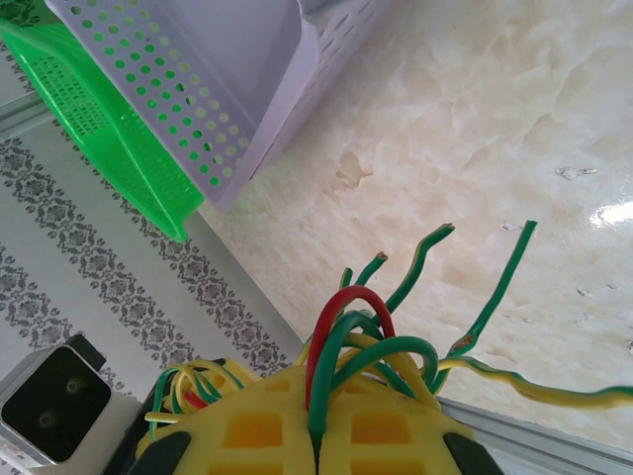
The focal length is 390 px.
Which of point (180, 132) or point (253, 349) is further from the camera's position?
point (253, 349)

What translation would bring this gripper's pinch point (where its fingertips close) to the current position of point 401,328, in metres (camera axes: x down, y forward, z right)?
(0.058, 0.328, 0.091)

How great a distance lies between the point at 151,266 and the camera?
78.1 centimetres

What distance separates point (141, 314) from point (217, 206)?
51.9cm

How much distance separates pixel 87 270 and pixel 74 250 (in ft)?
0.15

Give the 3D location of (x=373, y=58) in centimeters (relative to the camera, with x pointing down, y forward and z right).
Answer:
(-10.6, 22.6, 3.3)

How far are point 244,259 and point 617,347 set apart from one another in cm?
59.3

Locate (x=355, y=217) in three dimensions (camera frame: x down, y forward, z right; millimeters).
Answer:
(-22, 349, 35)

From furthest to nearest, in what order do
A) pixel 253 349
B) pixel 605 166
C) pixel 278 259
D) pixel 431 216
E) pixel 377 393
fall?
pixel 253 349 → pixel 278 259 → pixel 431 216 → pixel 605 166 → pixel 377 393

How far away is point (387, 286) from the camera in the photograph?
38.6cm

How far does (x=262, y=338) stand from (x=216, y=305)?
0.12 meters

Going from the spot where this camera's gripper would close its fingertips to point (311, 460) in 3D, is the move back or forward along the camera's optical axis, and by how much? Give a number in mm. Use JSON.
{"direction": "back", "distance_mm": 37}

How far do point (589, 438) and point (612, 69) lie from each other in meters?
0.28

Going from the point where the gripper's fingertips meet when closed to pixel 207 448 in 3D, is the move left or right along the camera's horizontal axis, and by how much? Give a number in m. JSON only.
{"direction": "left", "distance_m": 0.018}

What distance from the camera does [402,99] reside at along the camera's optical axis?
22.9 centimetres

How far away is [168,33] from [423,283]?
12.83 inches

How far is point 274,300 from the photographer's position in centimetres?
75.7

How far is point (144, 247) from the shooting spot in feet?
2.56

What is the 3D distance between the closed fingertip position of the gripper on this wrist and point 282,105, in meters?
0.12

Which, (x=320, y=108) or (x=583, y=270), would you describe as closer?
(x=583, y=270)

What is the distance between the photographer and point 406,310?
386mm

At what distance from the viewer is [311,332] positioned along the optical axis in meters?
0.70

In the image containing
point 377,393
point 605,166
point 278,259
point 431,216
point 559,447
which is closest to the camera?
point 377,393

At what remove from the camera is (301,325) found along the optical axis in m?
0.72

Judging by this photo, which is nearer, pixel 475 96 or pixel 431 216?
pixel 475 96

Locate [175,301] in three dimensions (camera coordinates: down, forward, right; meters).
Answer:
(0.121, 0.787, -0.286)

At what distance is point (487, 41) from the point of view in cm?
17.3
